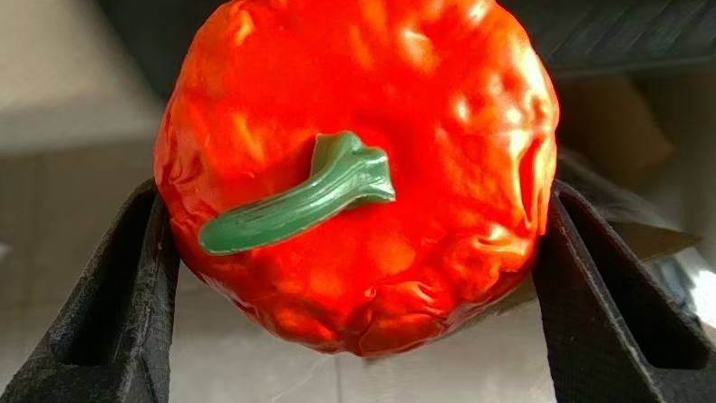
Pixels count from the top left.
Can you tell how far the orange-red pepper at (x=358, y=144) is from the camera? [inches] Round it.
From the lens, the orange-red pepper at (x=358, y=144) is about 3 inches away.

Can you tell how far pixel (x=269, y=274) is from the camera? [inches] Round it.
From the lens, pixel (x=269, y=274) is about 4 inches away.

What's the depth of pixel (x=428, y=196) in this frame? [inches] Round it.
Pixel (x=428, y=196) lies at roughly 4 inches from the camera.

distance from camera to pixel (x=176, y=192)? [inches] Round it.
Along the camera's viewing axis, pixel (x=176, y=192) is 4 inches out.

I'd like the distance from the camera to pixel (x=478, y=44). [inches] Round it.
Pixel (x=478, y=44) lies at roughly 4 inches from the camera.

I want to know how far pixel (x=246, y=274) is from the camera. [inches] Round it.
The distance between the lens and pixel (x=246, y=274) is 4 inches.

